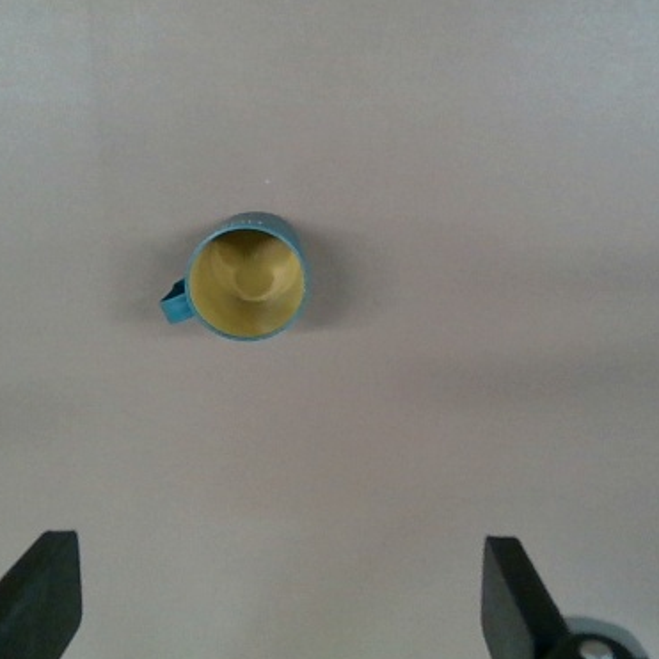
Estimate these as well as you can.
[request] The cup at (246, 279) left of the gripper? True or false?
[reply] true
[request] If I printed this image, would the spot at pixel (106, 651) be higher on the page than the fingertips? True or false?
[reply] False.
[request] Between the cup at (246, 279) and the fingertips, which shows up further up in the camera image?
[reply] In the camera image, the cup at (246, 279) appears further up.
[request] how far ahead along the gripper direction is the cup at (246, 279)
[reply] About 0.405 meters, forward only.
